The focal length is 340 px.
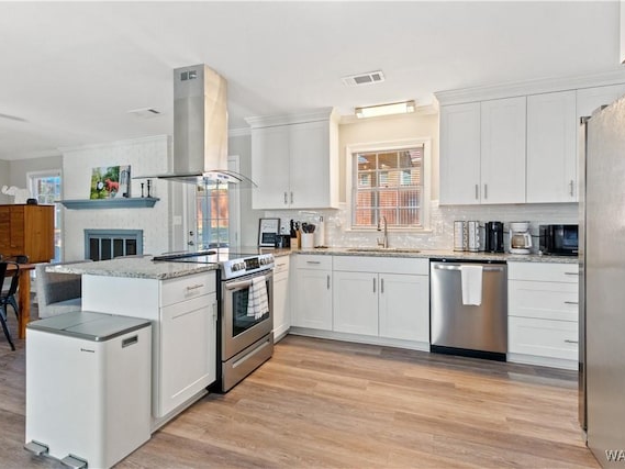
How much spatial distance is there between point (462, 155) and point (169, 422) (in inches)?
133

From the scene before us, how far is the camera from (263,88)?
10.6 ft

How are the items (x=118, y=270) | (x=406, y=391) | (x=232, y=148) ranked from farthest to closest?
(x=232, y=148), (x=406, y=391), (x=118, y=270)

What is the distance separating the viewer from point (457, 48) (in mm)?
2542

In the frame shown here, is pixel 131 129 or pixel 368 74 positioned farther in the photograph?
pixel 131 129

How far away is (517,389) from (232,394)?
6.98ft

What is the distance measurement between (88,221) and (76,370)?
479 cm

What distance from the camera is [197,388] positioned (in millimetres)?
2261

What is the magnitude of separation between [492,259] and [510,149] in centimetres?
109

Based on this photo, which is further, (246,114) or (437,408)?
(246,114)

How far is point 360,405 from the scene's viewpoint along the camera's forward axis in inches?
91.8

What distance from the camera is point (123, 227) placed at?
5.37 meters

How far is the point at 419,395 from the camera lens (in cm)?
247

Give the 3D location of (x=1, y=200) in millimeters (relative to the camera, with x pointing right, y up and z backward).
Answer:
(-5901, 646, -6301)

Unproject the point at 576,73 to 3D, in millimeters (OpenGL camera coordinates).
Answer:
(2248, 1379, -2945)

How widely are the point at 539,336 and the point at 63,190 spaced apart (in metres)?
7.05

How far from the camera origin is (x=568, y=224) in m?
3.14

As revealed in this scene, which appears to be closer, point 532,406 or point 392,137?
point 532,406

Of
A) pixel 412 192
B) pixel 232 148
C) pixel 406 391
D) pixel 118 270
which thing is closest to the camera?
pixel 118 270

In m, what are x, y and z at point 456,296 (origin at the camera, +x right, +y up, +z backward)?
(1.32, -0.57, -3.16)

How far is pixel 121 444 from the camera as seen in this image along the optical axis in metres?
1.74

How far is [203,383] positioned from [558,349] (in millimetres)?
2895

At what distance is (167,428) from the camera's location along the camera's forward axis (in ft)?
6.70
